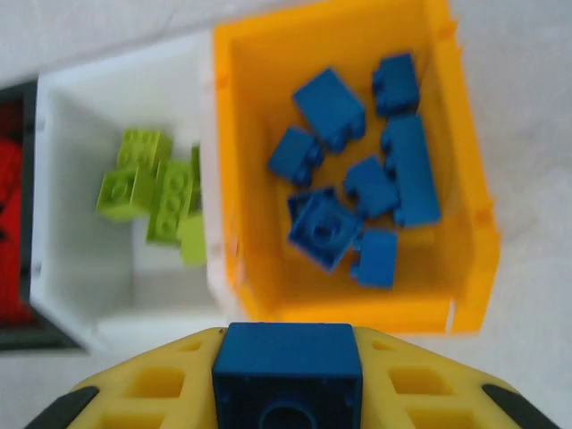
The straight-line distance between the gripper tips and the blue lego near (284, 375) is 28 millimetres.
My fingers reach the blue brick near (298, 154) once I move 8 millimetres right, 11 millimetres up and 144 millimetres forward.
To grasp the square lime brick near (126, 194), the jaws have to slide left.
Depth-wise, along the approach, the square lime brick near (126, 194) lies in front of the fingers by 154 millimetres.
